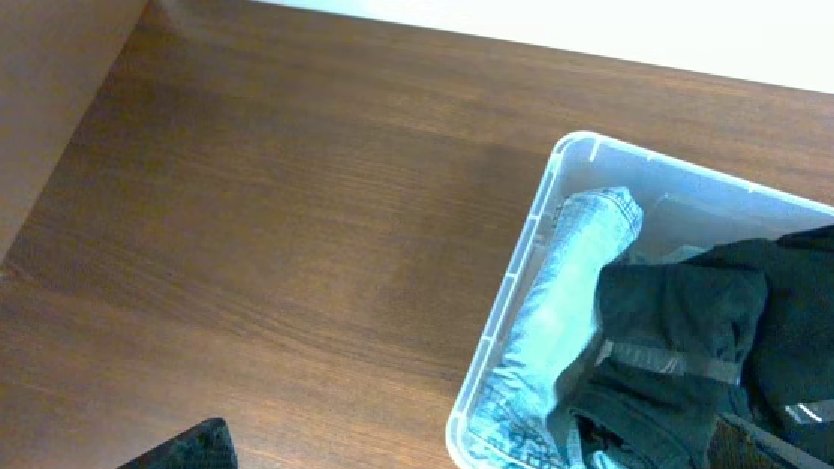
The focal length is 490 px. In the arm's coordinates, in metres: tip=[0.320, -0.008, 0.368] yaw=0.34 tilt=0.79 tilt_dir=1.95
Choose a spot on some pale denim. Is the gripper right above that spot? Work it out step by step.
Pale denim: at (524, 433)
Going straight down, the gripper lands at: (488, 440)
Gap right in the picture ≈ 0.025 m
Gap up in the picture ≈ 0.005 m
Picture right, in the arm's axes = (cos(yaw), sin(yaw)) = (cos(0.34), sin(0.34)) = (0.943, 0.333)
Picture up, in the arm's axes = (-sin(yaw), cos(yaw)) = (-0.333, 0.943)
Move = gap right × picture right + gap up × picture up = 0.025 × (0.943, 0.333) + 0.005 × (-0.333, 0.943) = (0.022, 0.013) m
Target = tip + move = (0.320, -0.008) + (0.022, 0.013) = (0.342, 0.005) m
Length of the move = √(0.022² + 0.013²) = 0.026 m
Lined up (within 0.02 m)? 0.026 ≥ 0.02, so no
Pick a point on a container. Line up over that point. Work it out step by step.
Container: at (707, 209)
Going straight down, the gripper lands at: (488, 440)
Gap right in the picture ≈ 0.185 m
Gap up in the picture ≈ 0.187 m
Picture right, in the arm's axes = (cos(yaw), sin(yaw)) = (cos(0.34), sin(0.34)) = (0.943, 0.333)
Picture up, in the arm's axes = (-sin(yaw), cos(yaw)) = (-0.333, 0.943)
Move = gap right × picture right + gap up × picture up = 0.185 × (0.943, 0.333) + 0.187 × (-0.333, 0.943) = (0.112, 0.238) m
Target = tip + move = (0.320, -0.008) + (0.112, 0.238) = (0.432, 0.230) m
Length of the move = √(0.112² + 0.238²) = 0.263 m
Lined up before the move (within 0.02 m)? 0.263 ≥ 0.02, so no
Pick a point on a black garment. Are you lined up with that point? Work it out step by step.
Black garment: at (680, 309)
Going straight down, the gripper lands at: (488, 440)
Gap right in the picture ≈ 0.134 m
Gap up in the picture ≈ 0.087 m
Picture right, in the arm's axes = (cos(yaw), sin(yaw)) = (cos(0.34), sin(0.34)) = (0.943, 0.333)
Picture up, in the arm's axes = (-sin(yaw), cos(yaw)) = (-0.333, 0.943)
Move = gap right × picture right + gap up × picture up = 0.134 × (0.943, 0.333) + 0.087 × (-0.333, 0.943) = (0.097, 0.127) m
Target = tip + move = (0.320, -0.008) + (0.097, 0.127) = (0.417, 0.119) m
Length of the move = √(0.097² + 0.127²) = 0.160 m
Lined up (within 0.02 m)? 0.160 ≥ 0.02, so no
